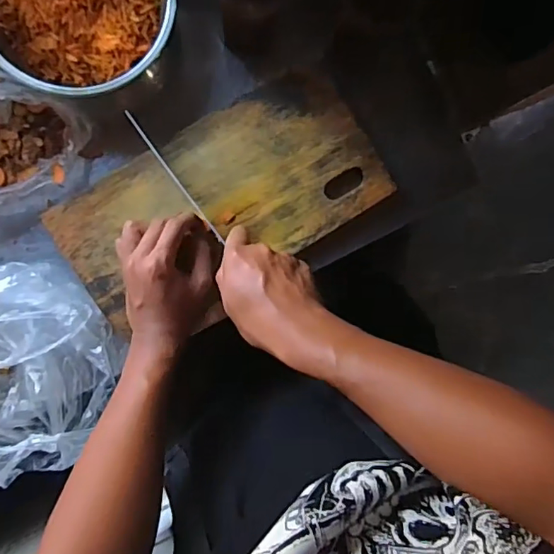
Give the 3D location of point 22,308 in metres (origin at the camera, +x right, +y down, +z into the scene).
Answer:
(-0.266, 0.032, 0.526)

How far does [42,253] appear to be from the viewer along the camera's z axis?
56.4 centimetres

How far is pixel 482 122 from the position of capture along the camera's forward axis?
2.273 feet

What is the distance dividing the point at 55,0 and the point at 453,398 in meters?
0.484

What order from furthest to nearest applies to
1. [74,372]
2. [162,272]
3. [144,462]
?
[74,372] > [162,272] > [144,462]

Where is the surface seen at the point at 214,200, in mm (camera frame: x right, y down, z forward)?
(-70, -84, 562)

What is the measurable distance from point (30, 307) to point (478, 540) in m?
0.458

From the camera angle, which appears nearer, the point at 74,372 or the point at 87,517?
the point at 87,517

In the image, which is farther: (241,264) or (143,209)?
(143,209)

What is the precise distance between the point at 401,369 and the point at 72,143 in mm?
400

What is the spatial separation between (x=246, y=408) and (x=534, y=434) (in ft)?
0.995

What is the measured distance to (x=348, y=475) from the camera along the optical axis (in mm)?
377

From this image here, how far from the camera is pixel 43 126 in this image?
527 millimetres

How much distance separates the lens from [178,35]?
0.617m

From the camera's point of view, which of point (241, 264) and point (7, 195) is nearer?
point (241, 264)

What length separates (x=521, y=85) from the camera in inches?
26.02

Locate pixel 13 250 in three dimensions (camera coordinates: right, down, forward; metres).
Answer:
(-0.289, -0.029, 0.554)

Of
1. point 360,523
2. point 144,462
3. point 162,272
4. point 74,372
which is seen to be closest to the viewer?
point 360,523

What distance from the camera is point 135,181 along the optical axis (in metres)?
0.551

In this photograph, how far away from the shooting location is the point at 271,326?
0.444m

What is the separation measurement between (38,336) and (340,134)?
0.387m

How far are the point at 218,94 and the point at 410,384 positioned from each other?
0.373m

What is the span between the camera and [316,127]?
565 mm
